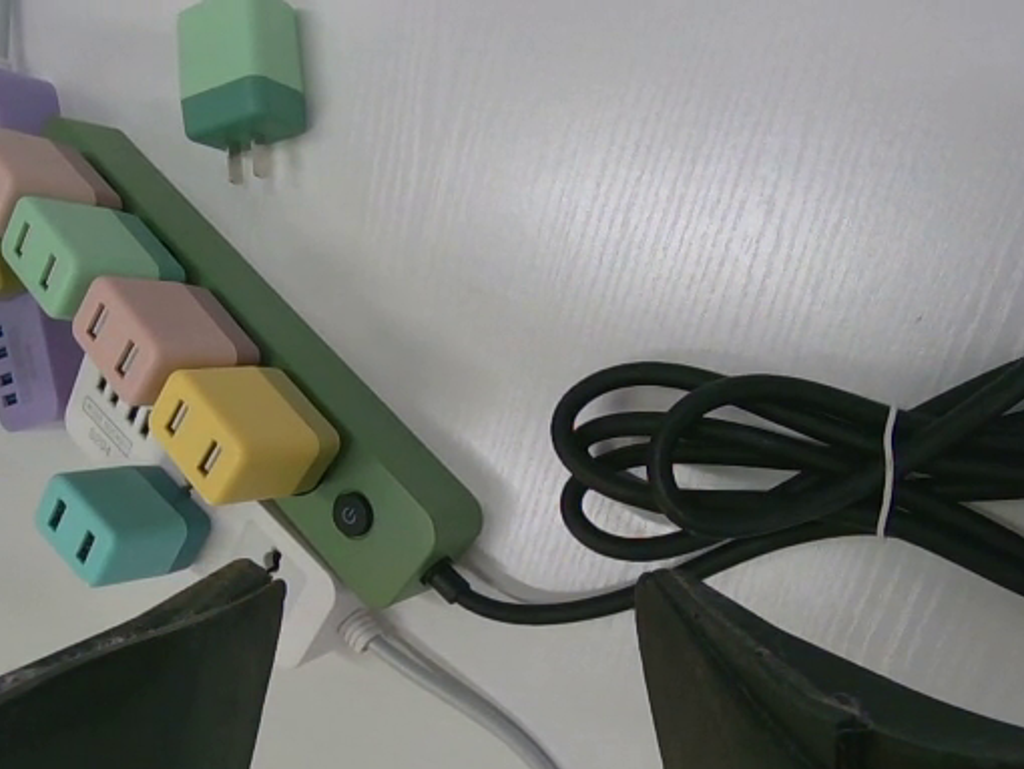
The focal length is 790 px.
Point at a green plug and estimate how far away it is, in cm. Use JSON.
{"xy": [243, 105], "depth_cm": 27.2}
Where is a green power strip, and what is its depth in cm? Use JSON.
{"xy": [386, 480], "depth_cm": 26.1}
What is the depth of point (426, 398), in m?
0.282
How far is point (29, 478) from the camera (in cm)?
41.4
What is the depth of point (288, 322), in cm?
29.6
